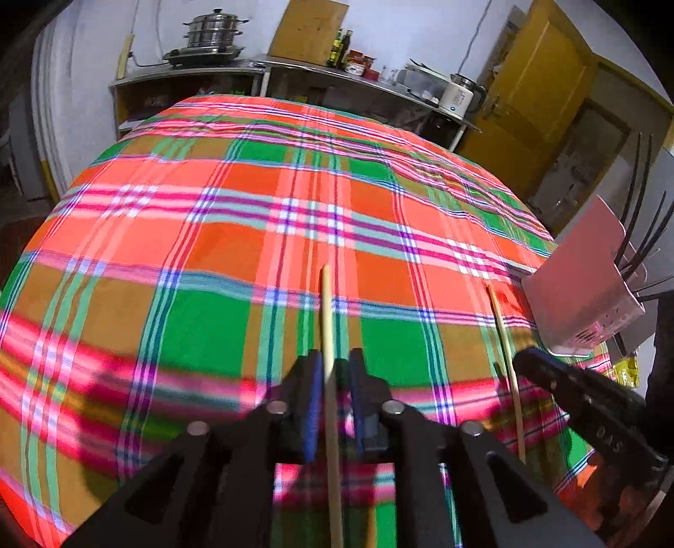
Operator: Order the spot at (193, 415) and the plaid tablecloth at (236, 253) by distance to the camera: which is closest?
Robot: the spot at (193, 415)
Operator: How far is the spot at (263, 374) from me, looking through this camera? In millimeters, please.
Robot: 115 millimeters
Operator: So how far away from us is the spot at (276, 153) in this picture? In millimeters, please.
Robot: 225 millimeters
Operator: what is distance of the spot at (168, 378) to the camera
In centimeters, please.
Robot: 9.9 centimeters
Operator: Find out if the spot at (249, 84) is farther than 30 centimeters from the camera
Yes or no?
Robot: yes
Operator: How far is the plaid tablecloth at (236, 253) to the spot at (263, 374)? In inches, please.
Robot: 2.9 inches
